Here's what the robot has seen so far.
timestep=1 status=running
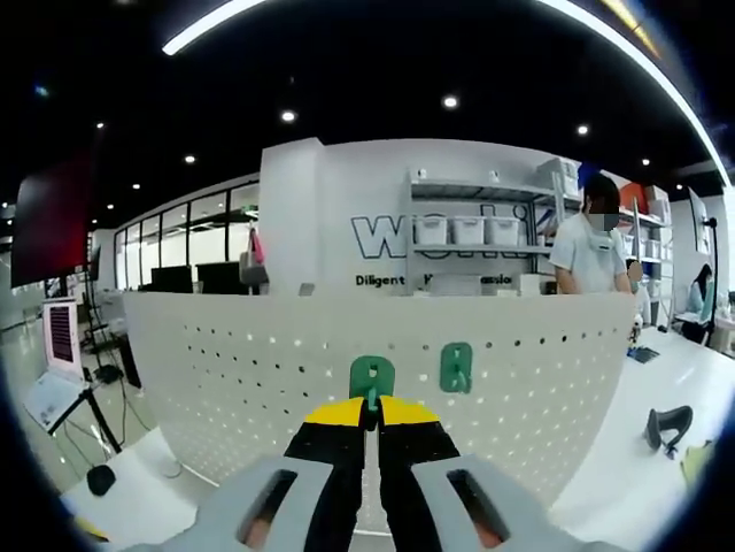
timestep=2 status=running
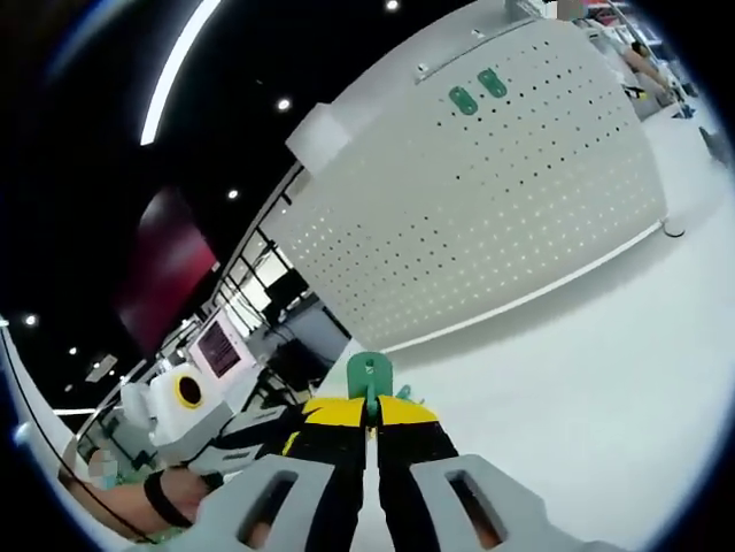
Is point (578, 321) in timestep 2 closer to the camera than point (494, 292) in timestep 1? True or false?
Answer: true
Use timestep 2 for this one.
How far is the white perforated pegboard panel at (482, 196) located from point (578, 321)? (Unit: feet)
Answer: 0.7 feet
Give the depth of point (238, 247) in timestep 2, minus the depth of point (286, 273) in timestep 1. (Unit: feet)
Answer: 7.5 feet
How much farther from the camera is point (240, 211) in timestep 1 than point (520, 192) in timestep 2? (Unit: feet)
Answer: 9.7 feet
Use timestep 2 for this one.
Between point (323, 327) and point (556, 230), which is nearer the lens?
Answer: point (556, 230)
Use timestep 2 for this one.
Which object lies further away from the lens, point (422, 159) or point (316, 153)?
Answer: point (316, 153)
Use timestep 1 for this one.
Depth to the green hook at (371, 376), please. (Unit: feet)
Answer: 0.4 feet
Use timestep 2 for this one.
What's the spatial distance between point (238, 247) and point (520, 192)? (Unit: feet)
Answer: 18.2 feet
